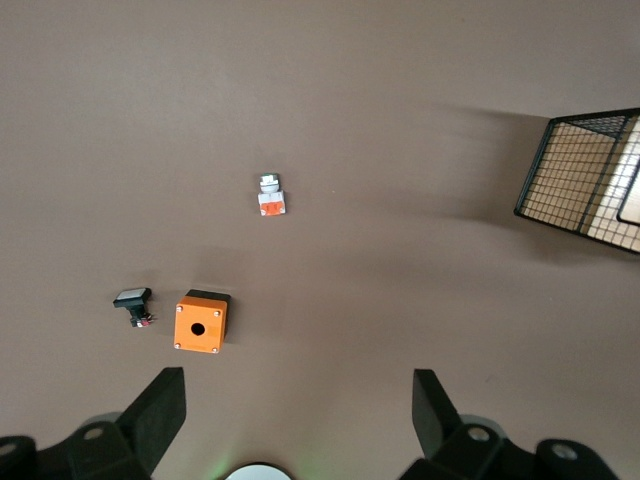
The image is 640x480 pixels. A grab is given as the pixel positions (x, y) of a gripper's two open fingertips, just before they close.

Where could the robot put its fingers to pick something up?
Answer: [[254, 195], [289, 191]]

